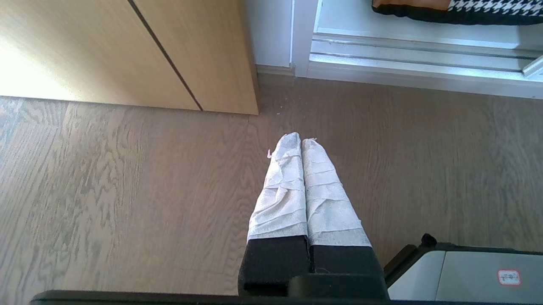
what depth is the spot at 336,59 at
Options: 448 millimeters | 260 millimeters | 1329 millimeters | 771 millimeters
771 millimeters
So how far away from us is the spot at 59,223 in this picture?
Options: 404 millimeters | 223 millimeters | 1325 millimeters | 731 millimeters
731 millimeters
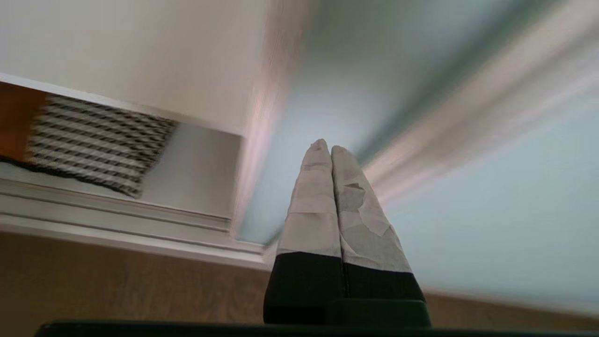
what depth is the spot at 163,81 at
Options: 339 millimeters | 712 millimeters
339 millimeters
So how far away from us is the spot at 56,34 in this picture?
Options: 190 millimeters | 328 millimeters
328 millimeters
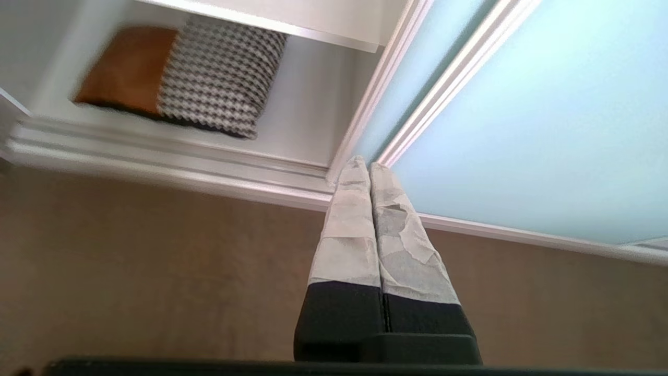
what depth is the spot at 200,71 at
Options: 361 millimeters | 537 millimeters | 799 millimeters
799 millimeters
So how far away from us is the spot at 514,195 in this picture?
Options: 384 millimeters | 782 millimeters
782 millimeters
